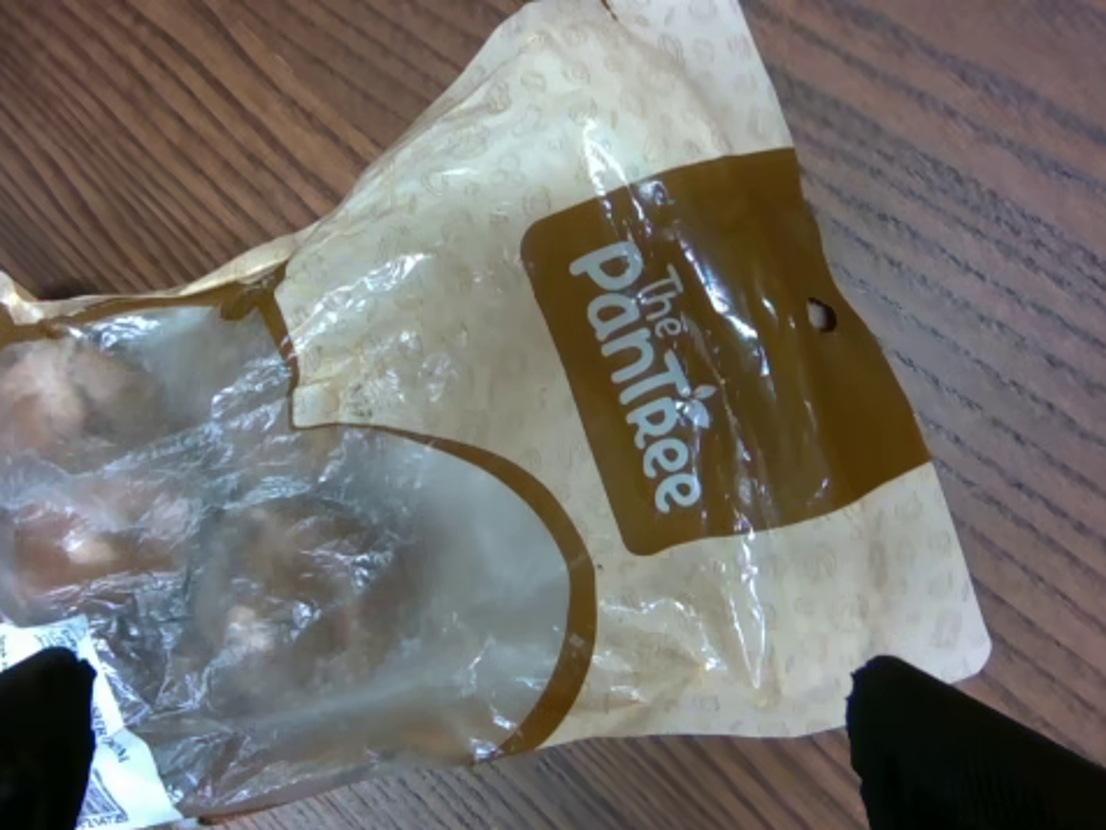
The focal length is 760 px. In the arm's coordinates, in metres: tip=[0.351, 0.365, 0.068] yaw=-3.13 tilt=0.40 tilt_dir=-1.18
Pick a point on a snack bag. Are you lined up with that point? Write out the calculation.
Snack bag: at (458, 491)
Spot straight below the gripper: (532, 581)
Offset right in the picture ≈ -0.013 m
Offset up in the picture ≈ 0.018 m
Picture right, in the arm's axes = (cos(yaw), sin(yaw)) = (cos(-3.13), sin(-3.13)) = (-1.000, -0.012)
Picture up, in the arm's axes = (-sin(yaw), cos(yaw)) = (0.012, -1.000)
Move = offset right × picture right + offset up × picture up = -0.013 × (-1.000, -0.012) + 0.018 × (0.012, -1.000) = (0.013, -0.018) m
New position = tip + move = (0.351, 0.365) + (0.013, -0.018) = (0.364, 0.347) m
Distance to move = √(0.013² + (-0.018)²) = 0.022 m
Lined up (within 0.02 m)? 0.022 ≥ 0.02, so no
